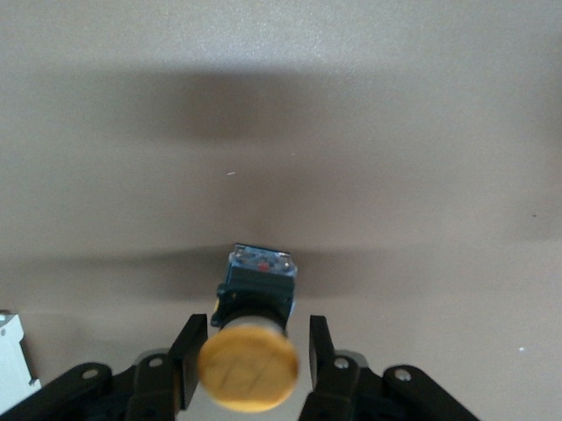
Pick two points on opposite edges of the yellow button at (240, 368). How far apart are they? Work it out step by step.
Actual size ~ 3.7 cm
Edges: (197, 368), (298, 368)
Apparent size = 298 - 197 = 101 px
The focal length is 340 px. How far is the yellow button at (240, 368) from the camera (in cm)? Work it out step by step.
Depth = focal length * actual size / apparent size = 340 * 3.7 / 101 = 12.5 cm
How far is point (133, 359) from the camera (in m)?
0.212
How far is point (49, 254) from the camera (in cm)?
18.0
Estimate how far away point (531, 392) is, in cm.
25.3
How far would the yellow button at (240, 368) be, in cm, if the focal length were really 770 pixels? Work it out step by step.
Depth = focal length * actual size / apparent size = 770 * 3.7 / 101 = 28.2 cm
